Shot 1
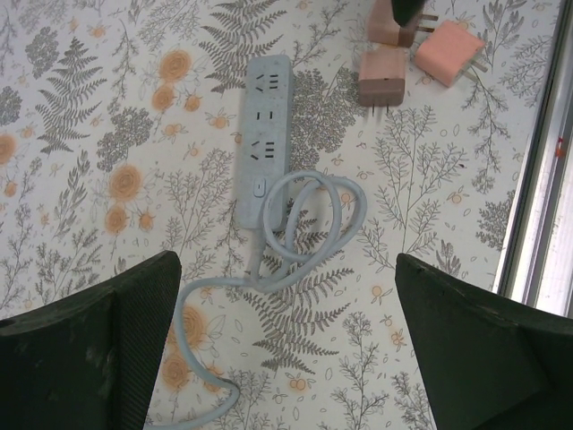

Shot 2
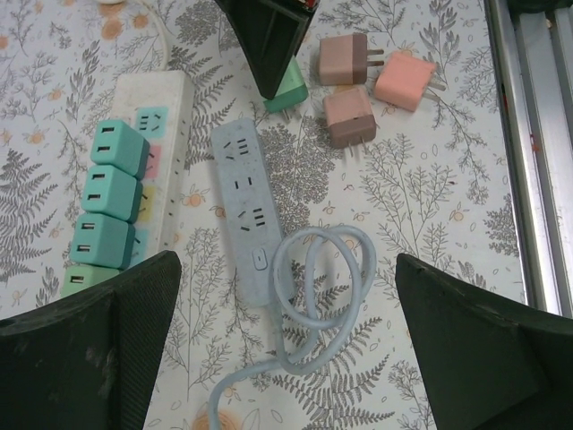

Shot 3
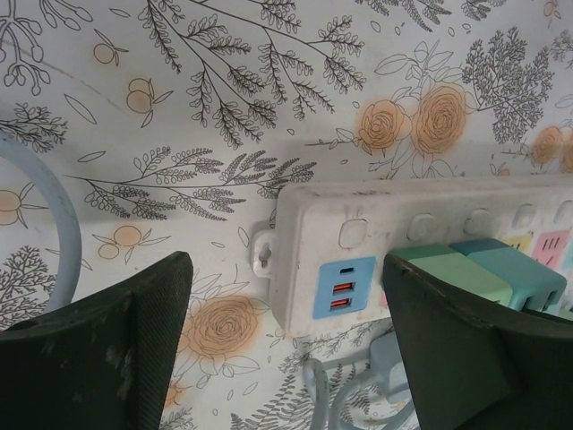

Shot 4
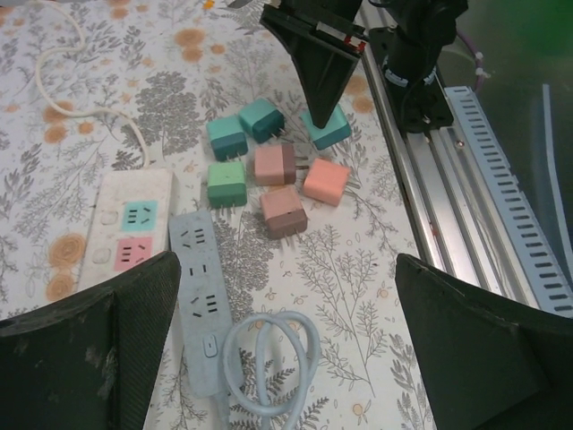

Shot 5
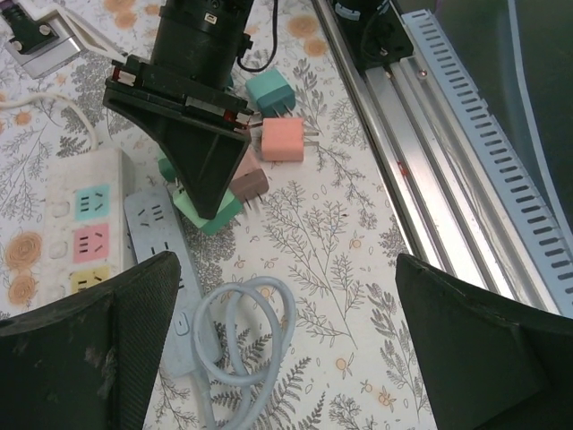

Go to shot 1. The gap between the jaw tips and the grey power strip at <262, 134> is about 0.21 meters.
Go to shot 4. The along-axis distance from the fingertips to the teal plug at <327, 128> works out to 0.25 meters.
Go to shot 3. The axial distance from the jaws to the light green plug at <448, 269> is 0.01 meters.
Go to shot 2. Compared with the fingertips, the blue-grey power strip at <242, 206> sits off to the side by 0.04 meters to the left.
